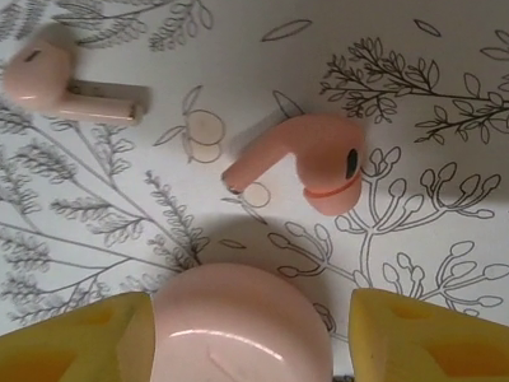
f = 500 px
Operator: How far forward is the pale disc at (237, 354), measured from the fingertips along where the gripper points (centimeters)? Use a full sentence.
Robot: Along where the gripper points, the separation between its tips and the pale disc at (237, 354) is 1.0 cm.
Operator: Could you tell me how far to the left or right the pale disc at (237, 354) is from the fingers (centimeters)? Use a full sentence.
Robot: The TCP must translate sideways to align with the pale disc at (237, 354), by 0.3 cm to the left.
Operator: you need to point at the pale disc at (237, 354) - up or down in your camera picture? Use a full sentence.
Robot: Pointing the TCP at the pale disc at (237, 354) means moving it in the image down.
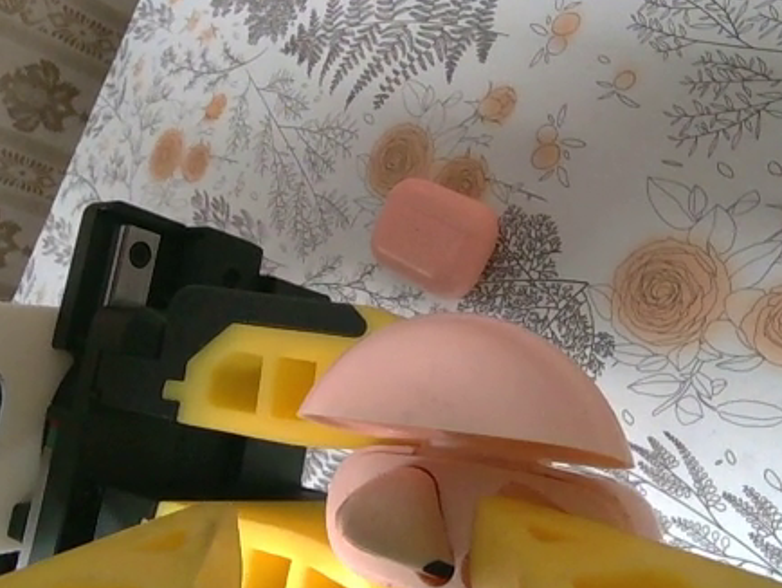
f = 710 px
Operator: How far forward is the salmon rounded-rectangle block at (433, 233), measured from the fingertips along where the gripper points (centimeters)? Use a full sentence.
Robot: Along where the gripper points, the separation between its tips and the salmon rounded-rectangle block at (433, 233) is 21.0 cm.
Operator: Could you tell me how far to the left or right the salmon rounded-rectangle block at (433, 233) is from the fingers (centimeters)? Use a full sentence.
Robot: The TCP must translate sideways to align with the salmon rounded-rectangle block at (433, 233), by 3.7 cm to the right.
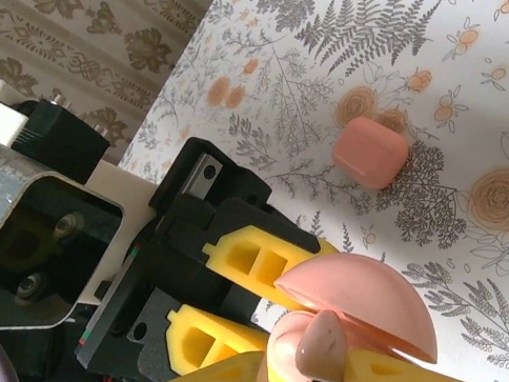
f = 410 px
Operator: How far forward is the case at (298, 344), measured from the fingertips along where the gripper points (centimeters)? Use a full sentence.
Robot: Along where the gripper points, the separation between its tips and the case at (298, 344) is 1.2 cm.
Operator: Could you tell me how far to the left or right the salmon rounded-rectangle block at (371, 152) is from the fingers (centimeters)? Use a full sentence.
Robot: The TCP must translate sideways to align with the salmon rounded-rectangle block at (371, 152), by 5.2 cm to the right.
